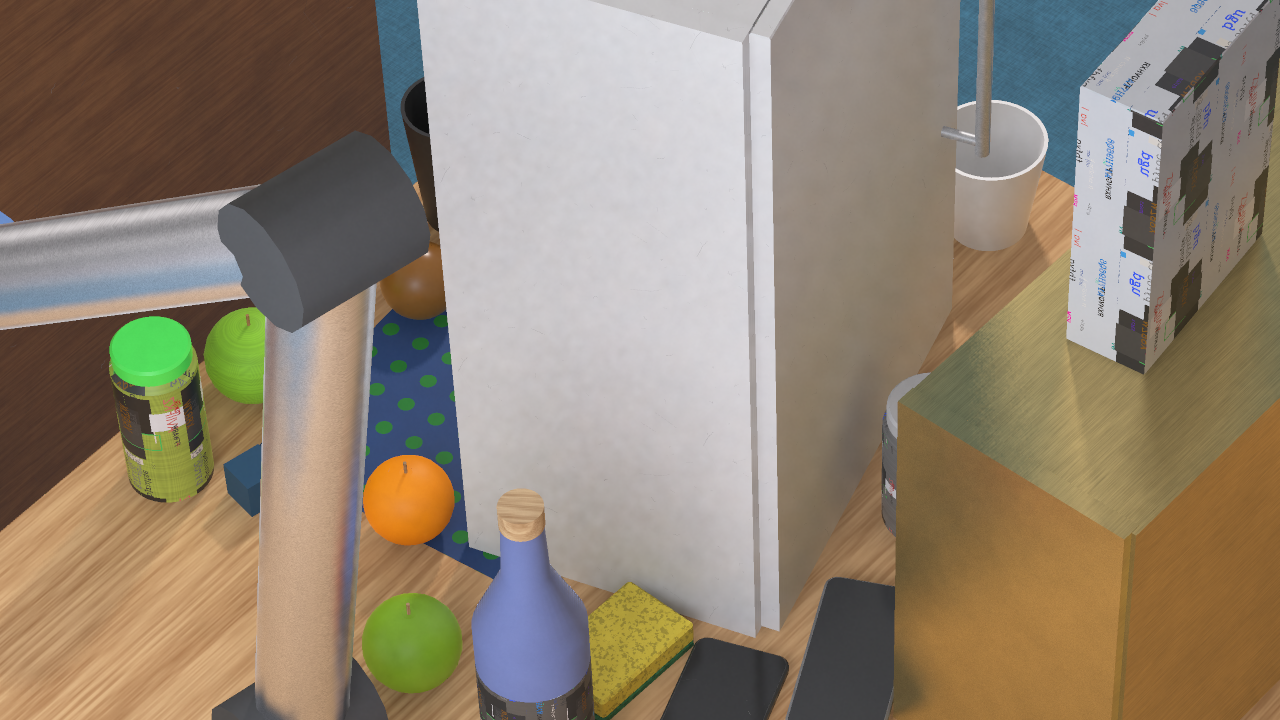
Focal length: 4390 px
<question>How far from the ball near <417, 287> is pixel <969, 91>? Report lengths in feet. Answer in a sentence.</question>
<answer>distance from pixel <969, 91> to the ball near <417, 287> is roughly 5 feet</answer>
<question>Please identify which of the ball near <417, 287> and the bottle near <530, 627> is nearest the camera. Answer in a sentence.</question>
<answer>Between the ball near <417, 287> and the bottle near <530, 627>, the lens is nearest to the bottle.</answer>
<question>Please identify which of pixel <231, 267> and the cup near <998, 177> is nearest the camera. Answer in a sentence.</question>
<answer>Of the two, pixel <231, 267> and the cup near <998, 177>, the one nearest the camera is pixel <231, 267>.</answer>
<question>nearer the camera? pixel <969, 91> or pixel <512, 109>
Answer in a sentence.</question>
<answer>Of pixel <969, 91> and pixel <512, 109>, the shallower in depth is pixel <512, 109>.</answer>
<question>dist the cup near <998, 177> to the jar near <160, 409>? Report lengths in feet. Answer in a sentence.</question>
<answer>The cup near <998, 177> and the jar near <160, 409> are 2 feet apart.</answer>
